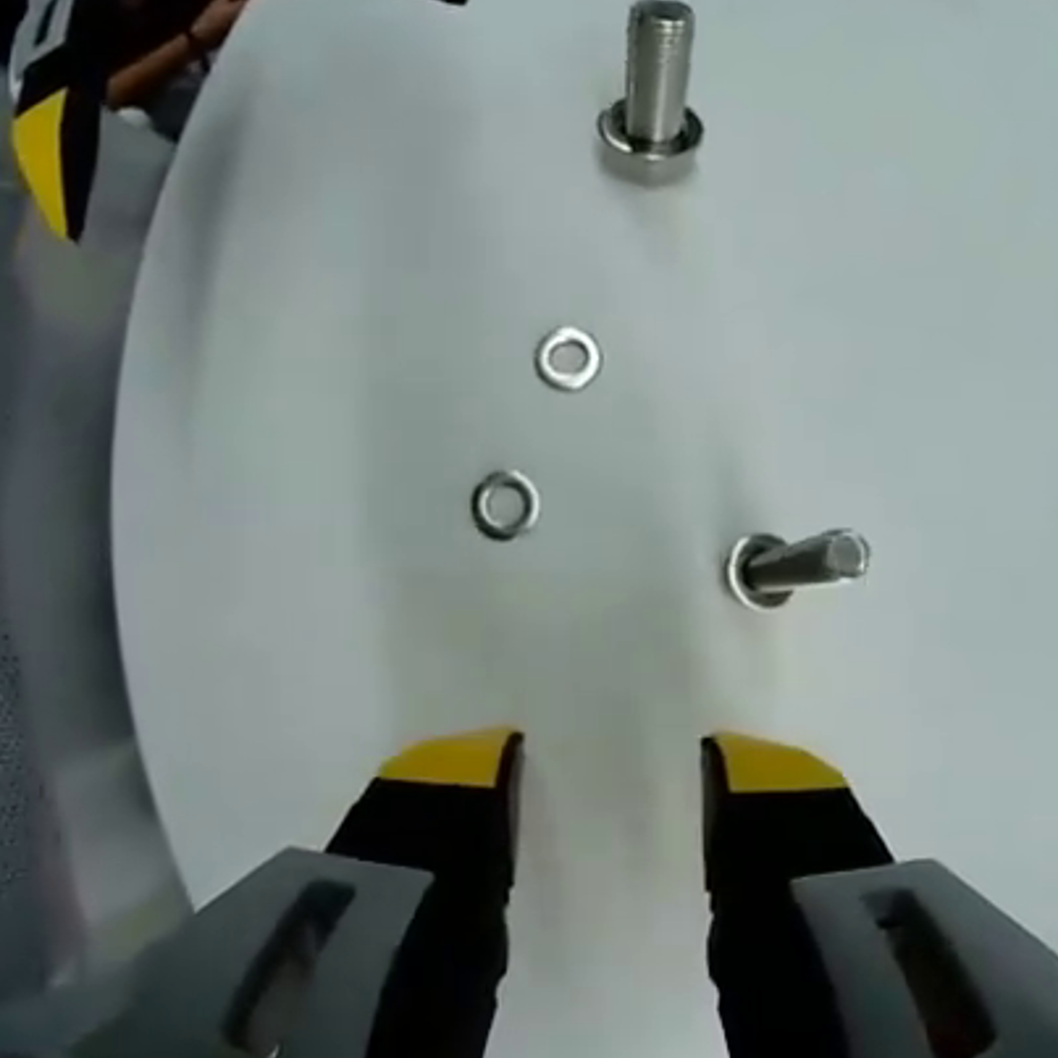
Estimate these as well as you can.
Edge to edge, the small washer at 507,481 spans 0.7 inches.
